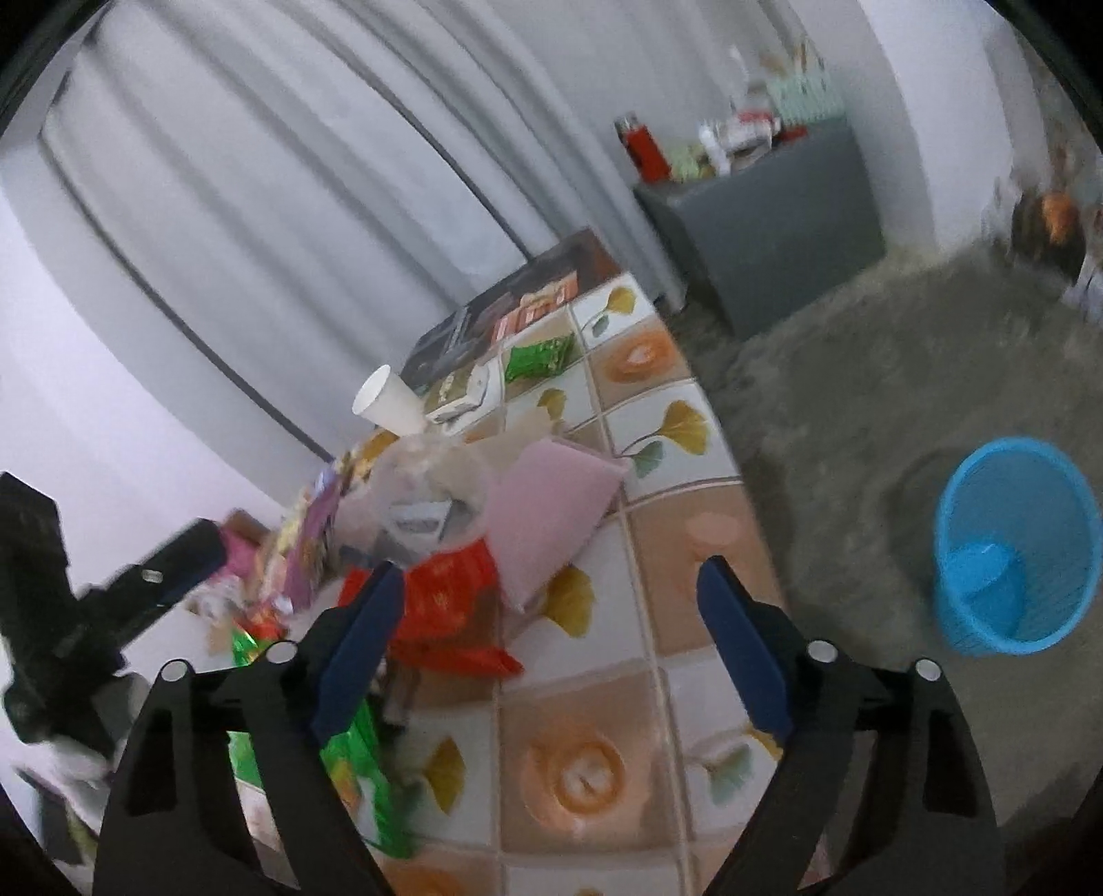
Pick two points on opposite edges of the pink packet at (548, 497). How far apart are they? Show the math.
True size ≈ 10.5 cm
Edge pixels: (494, 583), (581, 445)
Size in the image = sqrt((581 - 494)^2 + (583 - 445)^2) = 163 px
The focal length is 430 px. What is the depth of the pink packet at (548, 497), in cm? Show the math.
Distance = focal length * true size / size in the image = 430 * 10.5 / 163 = 27.7 cm
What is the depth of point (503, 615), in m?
0.262
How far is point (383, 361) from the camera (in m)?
1.215
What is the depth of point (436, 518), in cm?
33.1
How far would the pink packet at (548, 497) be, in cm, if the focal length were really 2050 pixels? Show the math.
Distance = focal length * true size / size in the image = 2050 * 10.5 / 163 = 132.1 cm
